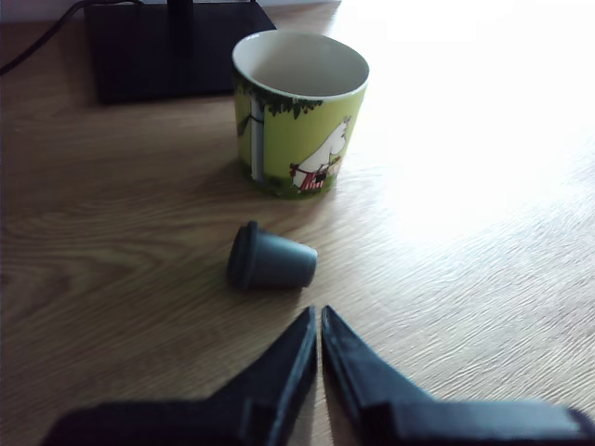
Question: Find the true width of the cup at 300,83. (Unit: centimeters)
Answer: 7.2 cm.

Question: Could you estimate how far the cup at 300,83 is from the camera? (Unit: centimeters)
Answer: 29.4 cm.

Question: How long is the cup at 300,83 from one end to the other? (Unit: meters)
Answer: 0.107 m.

